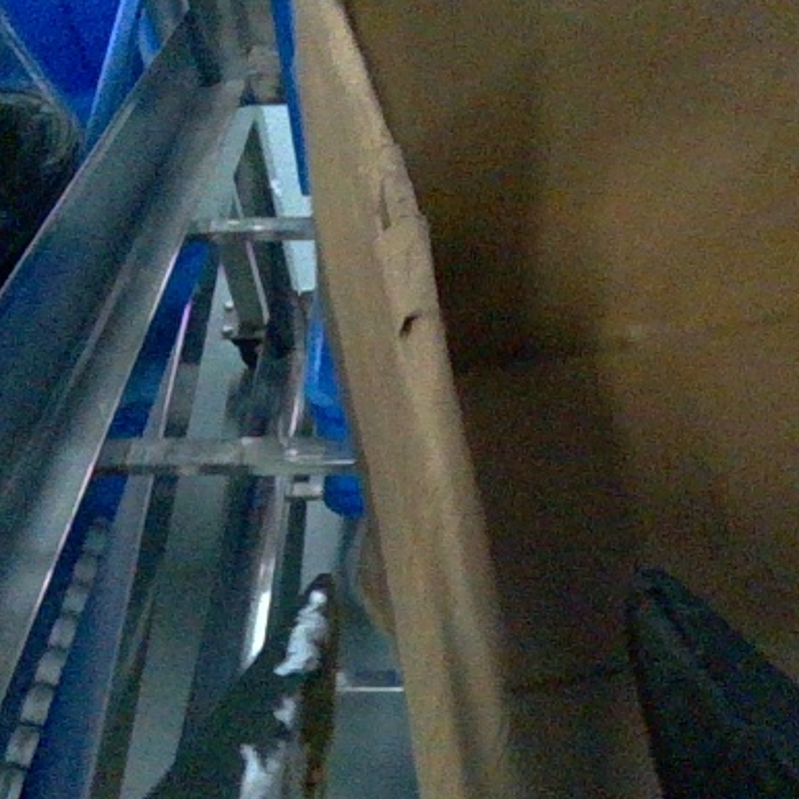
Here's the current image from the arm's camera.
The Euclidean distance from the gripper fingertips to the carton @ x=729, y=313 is 32 cm.
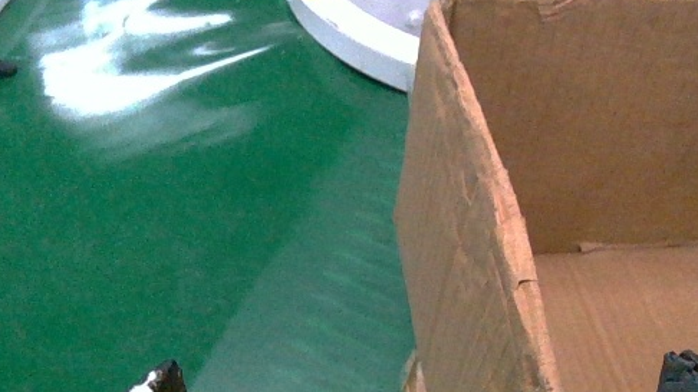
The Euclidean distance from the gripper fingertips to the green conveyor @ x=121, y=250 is 37 cm.
